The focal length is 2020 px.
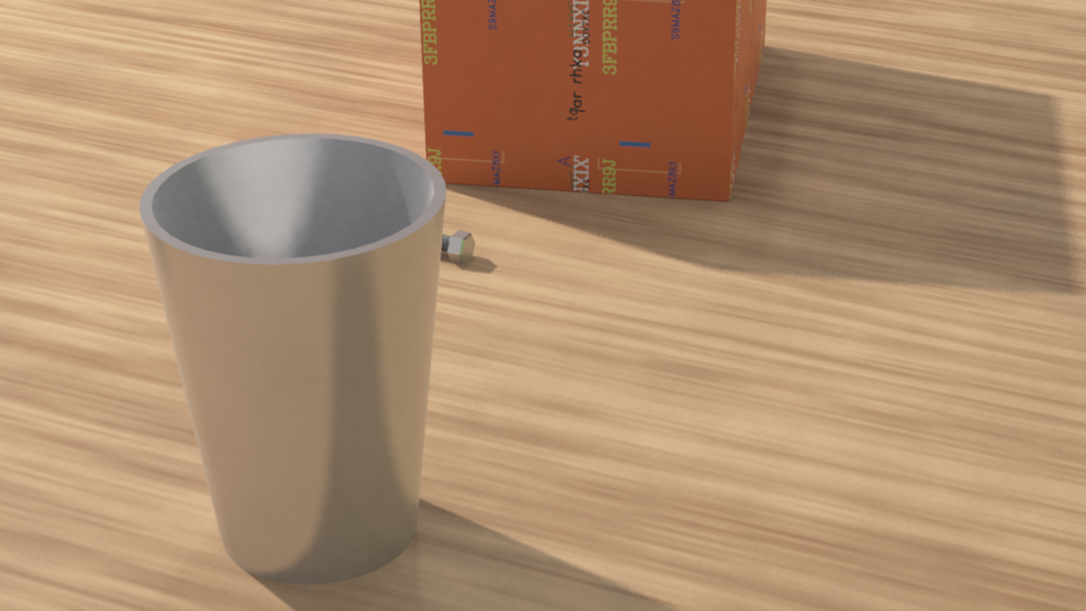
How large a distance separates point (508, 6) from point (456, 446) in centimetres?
18.6

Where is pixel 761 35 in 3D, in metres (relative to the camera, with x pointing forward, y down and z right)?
(0.822, -0.110, 0.089)

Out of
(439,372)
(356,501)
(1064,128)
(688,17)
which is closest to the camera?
(356,501)

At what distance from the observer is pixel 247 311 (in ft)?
1.541

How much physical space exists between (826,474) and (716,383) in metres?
0.057

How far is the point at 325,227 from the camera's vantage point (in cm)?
53.3

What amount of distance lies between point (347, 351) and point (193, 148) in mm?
303

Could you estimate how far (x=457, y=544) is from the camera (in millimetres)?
533

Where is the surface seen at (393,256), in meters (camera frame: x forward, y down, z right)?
(0.473, -0.011, -0.035)

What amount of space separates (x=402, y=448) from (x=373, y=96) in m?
0.320

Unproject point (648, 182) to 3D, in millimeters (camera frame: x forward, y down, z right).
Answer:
(715, -44, 37)

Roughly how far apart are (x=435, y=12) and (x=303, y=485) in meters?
0.249

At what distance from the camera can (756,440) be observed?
57.6 cm

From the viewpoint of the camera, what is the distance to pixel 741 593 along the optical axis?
1.680ft

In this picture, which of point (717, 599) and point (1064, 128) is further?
point (1064, 128)

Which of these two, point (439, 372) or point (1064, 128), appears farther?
point (1064, 128)

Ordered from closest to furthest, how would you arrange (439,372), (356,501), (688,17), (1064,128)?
1. (356,501)
2. (439,372)
3. (688,17)
4. (1064,128)

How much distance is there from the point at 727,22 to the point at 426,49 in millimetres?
106

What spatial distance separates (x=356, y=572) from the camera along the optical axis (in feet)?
1.703

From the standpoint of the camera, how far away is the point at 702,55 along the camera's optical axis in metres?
0.689

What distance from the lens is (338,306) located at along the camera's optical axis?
47.1 cm

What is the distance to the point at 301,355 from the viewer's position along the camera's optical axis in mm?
476
